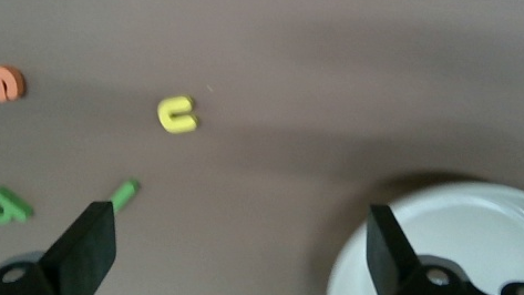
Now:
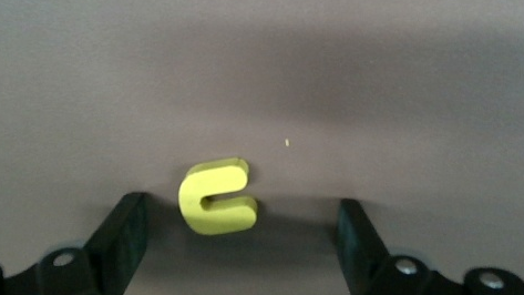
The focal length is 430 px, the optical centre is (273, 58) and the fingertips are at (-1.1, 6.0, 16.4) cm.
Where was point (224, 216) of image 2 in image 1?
[181, 124]
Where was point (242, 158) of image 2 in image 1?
[188, 95]
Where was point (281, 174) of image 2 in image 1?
[208, 105]
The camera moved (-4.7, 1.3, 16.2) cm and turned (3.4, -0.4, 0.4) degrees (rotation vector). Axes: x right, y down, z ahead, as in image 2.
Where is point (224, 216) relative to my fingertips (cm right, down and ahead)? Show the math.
In image 1: (181, 124)
Lens distortion: small
Without the rotation = (181, 124) rotated by (-3.4, 0.4, -0.4) degrees = (184, 151)
Parallax in y = 151 - 216 = -65 px
Pixels from centre = 151 - 58 = 93 px
Depth = (focal length * move down - pixels from centre * move ahead) / parallax = (430 * 1.3 - 93 * 16.2) / (-65) = (559 - 1506.6) / (-65) = -947.6 / (-65) = 14.6 cm
Right of the camera = (x - centre x) * depth / focal length = (224 - 273) * 14.6 / 430 = -1.7 cm
Down from the camera = (y - centre y) * depth / focal length = (216 - 58) * 14.6 / 430 = 5.4 cm
From the fingertips = (right, down, depth) - fingertips = (-1.7, 5.4, 14.6) - (-1.1, 6.0, 16.4) = (-0.6, -0.6, -1.8) cm
Between the fingers? yes
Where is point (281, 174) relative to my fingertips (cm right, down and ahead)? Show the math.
In image 1: (208, 105)
Lens distortion: small
Without the rotation = (208, 105) rotated by (-3.4, 0.4, -0.4) degrees = (211, 131)
Parallax in x = 211 - 281 = -70 px
Pixels from centre = 211 - 273 = -62 px
Depth = (focal length * move right - pixels from centre * move ahead) / parallax = (430 * (-4.7) - (-62) * 16.2) / (-70) = (-2021 - (-1004.4)) / (-70) = -1016.6 / (-70) = 14.5 cm
Right of the camera = (x - centre x) * depth / focal length = (281 - 273) * 14.5 / 430 = 0.3 cm
Down from the camera = (y - centre y) * depth / focal length = (174 - 58) * 14.5 / 430 = 3.9 cm
From the fingertips = (right, down, depth) - fingertips = (0.3, 3.9, 14.5) - (-1.1, 6.0, 16.4) = (1.4, -2.1, -1.9) cm
Between the fingers? no
